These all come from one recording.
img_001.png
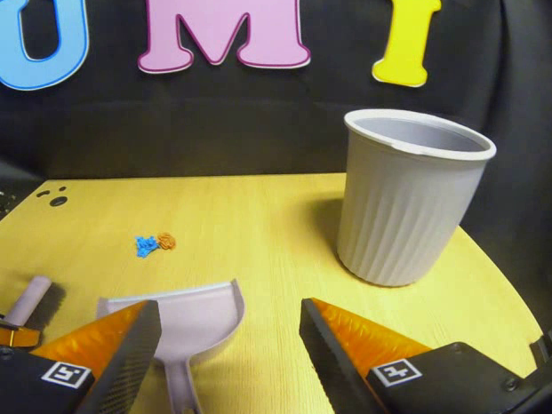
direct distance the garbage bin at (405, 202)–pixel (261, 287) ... 24.0 centimetres.
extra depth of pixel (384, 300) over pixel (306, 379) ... 10.7 centimetres.
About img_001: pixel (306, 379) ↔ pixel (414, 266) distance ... 22.0 centimetres.
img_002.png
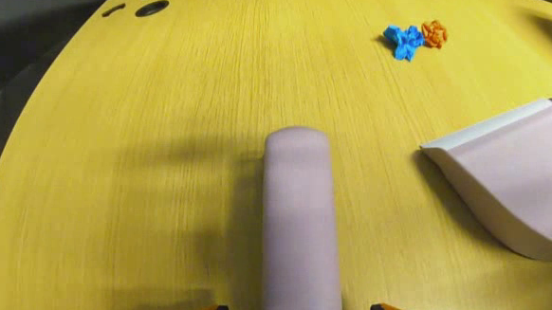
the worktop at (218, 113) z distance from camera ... 25.6 centimetres.
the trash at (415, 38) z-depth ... 27.4 centimetres.
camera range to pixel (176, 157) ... 23.4 centimetres.
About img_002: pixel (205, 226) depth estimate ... 20.0 centimetres.
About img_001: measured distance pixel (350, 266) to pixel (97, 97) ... 62.8 centimetres.
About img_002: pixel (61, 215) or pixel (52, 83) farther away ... Pixel (52, 83).
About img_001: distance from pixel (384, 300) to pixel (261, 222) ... 28.5 centimetres.
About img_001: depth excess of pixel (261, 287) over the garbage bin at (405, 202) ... 10.0 centimetres.
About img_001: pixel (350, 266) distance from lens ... 42.2 centimetres.
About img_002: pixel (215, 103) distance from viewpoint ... 26.3 centimetres.
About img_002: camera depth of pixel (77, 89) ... 29.8 centimetres.
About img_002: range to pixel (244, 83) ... 27.5 centimetres.
